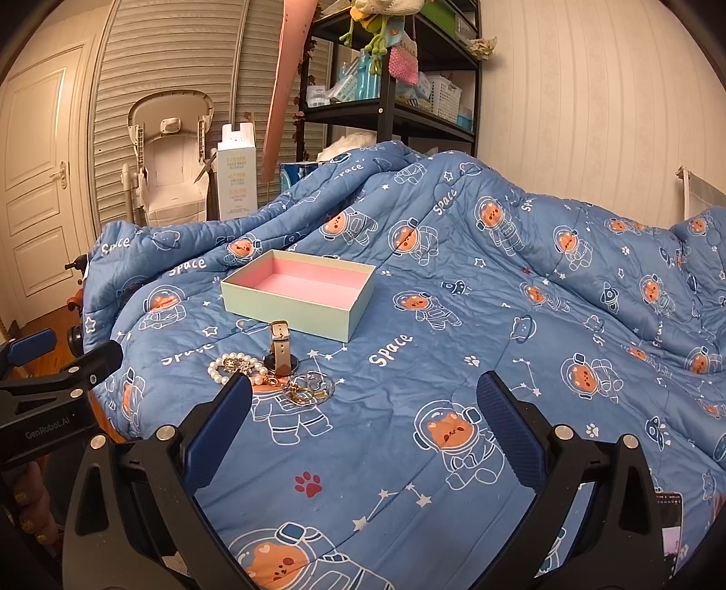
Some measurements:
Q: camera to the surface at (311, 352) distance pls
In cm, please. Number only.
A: 32.9
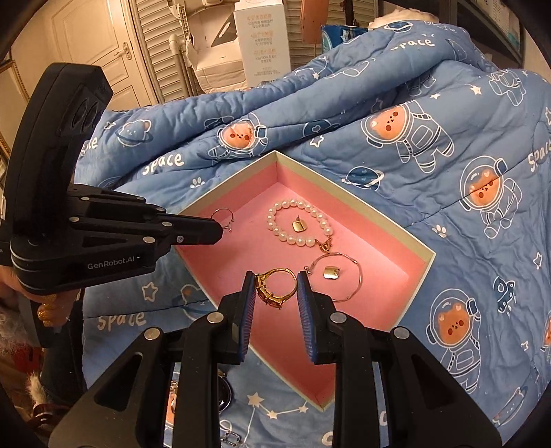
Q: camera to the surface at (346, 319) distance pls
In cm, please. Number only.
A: 7.5
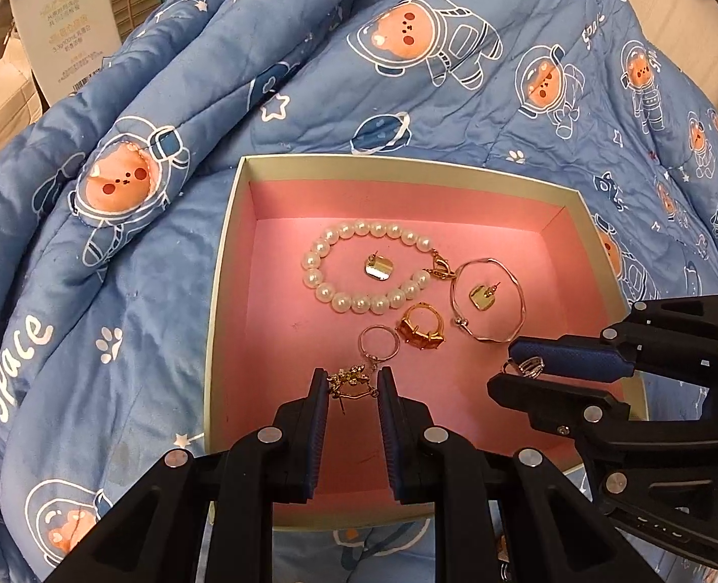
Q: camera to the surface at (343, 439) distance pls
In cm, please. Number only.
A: 12.8
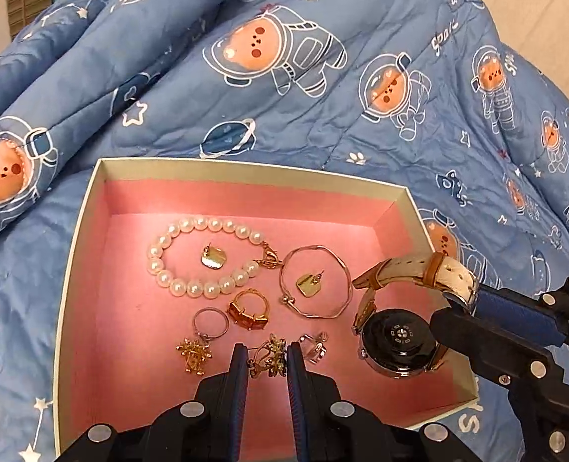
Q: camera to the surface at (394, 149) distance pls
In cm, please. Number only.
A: 30.2
